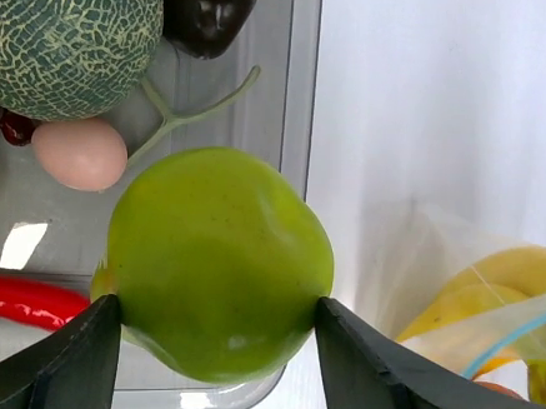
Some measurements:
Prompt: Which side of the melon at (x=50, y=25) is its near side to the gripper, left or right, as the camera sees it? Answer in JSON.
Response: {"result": "right"}

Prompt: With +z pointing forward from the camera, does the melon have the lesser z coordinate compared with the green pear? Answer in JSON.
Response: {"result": "no"}

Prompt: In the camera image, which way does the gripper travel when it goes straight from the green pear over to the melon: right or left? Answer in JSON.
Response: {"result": "left"}

